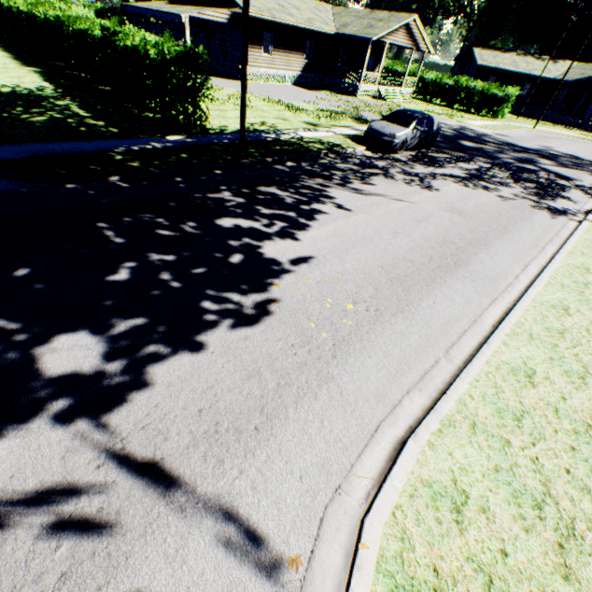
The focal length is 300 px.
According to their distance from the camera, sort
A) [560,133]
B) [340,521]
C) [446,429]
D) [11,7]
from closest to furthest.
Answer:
[340,521], [446,429], [11,7], [560,133]

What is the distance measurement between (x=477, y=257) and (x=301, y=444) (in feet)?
22.2

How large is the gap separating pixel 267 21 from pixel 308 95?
6385 mm

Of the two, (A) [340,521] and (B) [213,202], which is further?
(B) [213,202]

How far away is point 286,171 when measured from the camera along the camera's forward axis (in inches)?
410

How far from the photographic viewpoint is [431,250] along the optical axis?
24.7 ft

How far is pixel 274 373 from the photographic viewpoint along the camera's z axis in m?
4.12

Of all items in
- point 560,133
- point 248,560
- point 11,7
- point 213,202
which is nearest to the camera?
point 248,560

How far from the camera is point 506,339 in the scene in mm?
5217

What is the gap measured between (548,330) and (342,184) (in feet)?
23.4

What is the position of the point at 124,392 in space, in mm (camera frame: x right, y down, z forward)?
(-2060, 1162, 3595)

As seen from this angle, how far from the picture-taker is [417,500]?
3.10m

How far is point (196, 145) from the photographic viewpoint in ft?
35.4

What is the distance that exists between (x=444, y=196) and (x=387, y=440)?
9892mm

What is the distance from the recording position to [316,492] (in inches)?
122

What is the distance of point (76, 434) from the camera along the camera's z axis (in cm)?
317

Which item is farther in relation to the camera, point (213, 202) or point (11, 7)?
point (11, 7)

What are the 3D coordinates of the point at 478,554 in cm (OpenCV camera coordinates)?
(173, 244, 283)

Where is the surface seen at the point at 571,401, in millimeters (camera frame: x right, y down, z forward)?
(4054, 1544, 4396)

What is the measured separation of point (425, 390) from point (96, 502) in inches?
159

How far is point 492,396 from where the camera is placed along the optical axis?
13.9ft

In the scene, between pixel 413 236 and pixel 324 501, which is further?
pixel 413 236

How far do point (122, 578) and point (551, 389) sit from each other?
5709mm
